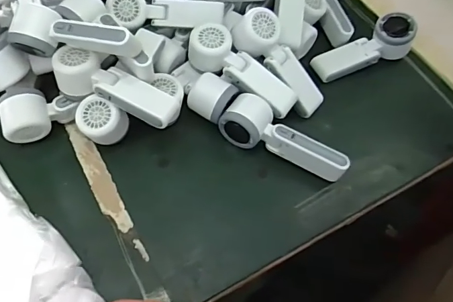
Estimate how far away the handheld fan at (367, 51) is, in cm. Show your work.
Opposite edges: (320, 79), (416, 22)
True size ≈ 17.2 cm
Apparent size = √((416 - 320)² + (79 - 22)²) = 112 px
Focal length ≈ 420 px
Depth = focal length · true size / apparent size = 420 · 17.2 / 112 = 64.5 cm
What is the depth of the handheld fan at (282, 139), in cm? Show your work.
Opposite edges: (227, 107), (335, 181)
True size ≈ 16.8 cm
Apparent size = √((335 - 227)² + (181 - 107)²) = 131 px
Depth = focal length · true size / apparent size = 420 · 16.8 / 131 = 53.9 cm
